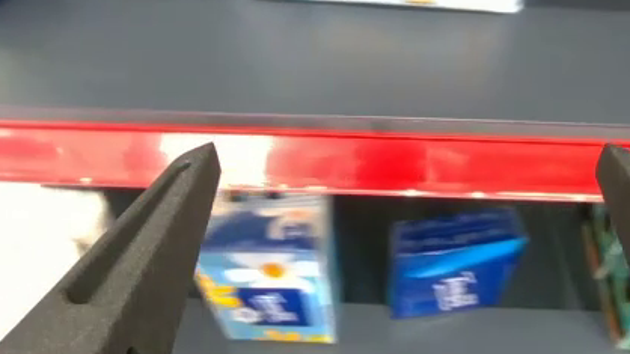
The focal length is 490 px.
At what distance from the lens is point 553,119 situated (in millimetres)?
284

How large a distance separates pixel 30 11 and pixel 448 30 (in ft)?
1.059

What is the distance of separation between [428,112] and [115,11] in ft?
0.863

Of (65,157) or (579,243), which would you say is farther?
(579,243)

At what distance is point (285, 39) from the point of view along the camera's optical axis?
358 millimetres

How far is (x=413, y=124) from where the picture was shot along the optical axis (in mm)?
287

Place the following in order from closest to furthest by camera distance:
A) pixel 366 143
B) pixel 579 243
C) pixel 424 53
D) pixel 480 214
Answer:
1. pixel 366 143
2. pixel 424 53
3. pixel 480 214
4. pixel 579 243

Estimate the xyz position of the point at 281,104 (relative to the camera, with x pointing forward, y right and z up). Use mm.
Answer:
(308, -19, 44)

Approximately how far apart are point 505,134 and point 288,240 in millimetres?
278

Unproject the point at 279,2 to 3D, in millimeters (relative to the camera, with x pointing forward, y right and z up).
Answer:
(394, -26, 137)

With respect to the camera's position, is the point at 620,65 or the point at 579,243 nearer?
the point at 620,65

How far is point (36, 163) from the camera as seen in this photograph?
32.2 cm

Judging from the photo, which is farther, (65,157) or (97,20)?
(97,20)

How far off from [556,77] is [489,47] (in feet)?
0.169

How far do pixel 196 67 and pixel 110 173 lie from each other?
8.8 cm

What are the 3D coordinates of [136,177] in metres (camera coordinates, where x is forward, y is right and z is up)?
(0.314, -0.107, 0.000)

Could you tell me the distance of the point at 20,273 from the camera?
56.8 centimetres

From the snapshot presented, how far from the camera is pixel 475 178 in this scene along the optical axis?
0.282 meters

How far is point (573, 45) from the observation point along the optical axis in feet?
1.093

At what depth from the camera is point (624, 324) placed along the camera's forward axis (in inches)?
22.52

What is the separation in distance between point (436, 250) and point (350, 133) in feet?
0.975

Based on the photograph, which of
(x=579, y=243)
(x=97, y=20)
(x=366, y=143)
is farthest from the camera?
(x=579, y=243)

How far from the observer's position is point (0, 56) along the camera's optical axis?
0.367 meters
